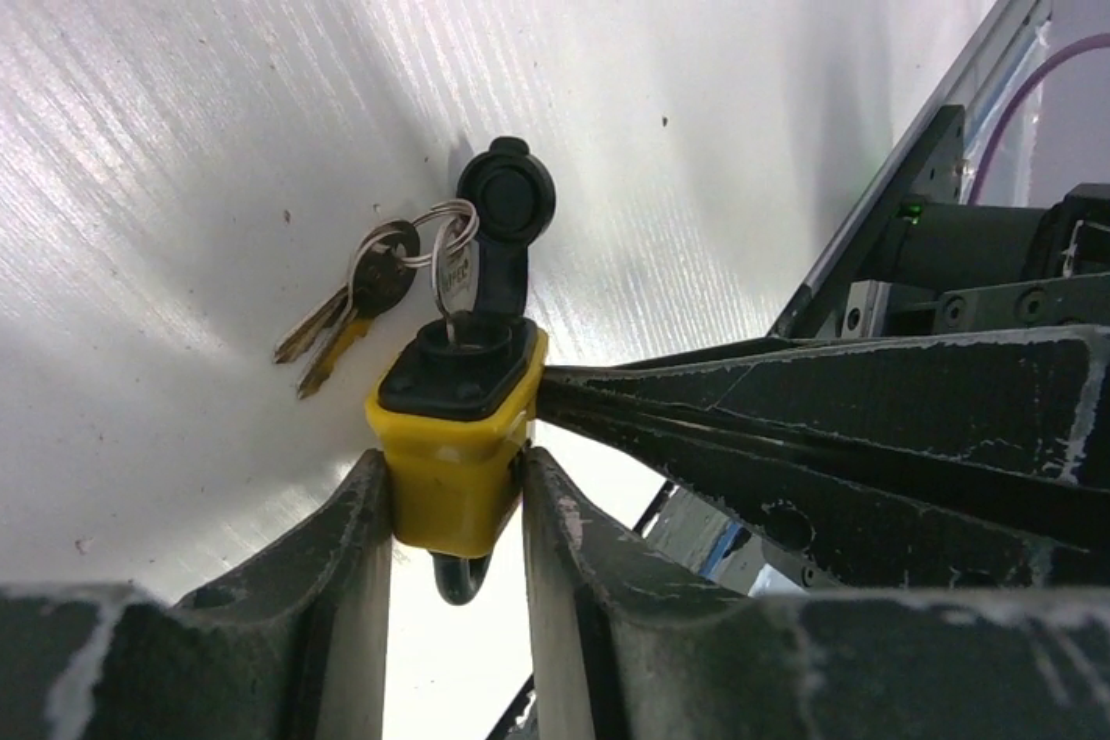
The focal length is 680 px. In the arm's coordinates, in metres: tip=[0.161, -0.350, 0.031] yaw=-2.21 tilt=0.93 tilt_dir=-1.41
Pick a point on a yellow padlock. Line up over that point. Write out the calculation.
Yellow padlock: at (453, 430)
Where the gripper would land: (464, 461)
Gap right in the picture ~ -0.017 m
Gap up in the picture ~ 0.016 m
Picture right, in the arm's axes = (cos(yaw), sin(yaw)) = (cos(-2.21), sin(-2.21)) = (-0.597, -0.803)
Picture up, in the arm's axes = (-sin(yaw), cos(yaw)) = (0.803, -0.597)
Move = gap right * picture right + gap up * picture up = -0.017 * (-0.597, -0.803) + 0.016 * (0.803, -0.597) = (0.023, 0.004) m
New position = tip + move = (0.161, -0.350) + (0.023, 0.004) = (0.184, -0.346) m
Length of the move = sqrt(0.023**2 + 0.004**2) = 0.023 m
Lined up already (within 0.02 m)? 0.023 >= 0.02, so no
